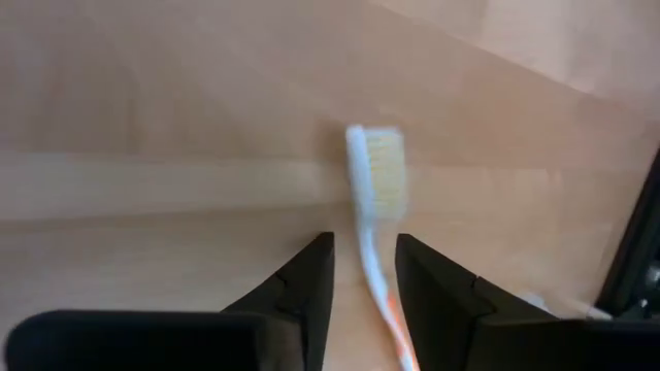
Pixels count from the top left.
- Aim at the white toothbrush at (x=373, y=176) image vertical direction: up
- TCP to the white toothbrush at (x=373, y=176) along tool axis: 0.014 metres
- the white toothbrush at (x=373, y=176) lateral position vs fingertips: right 0.004 metres
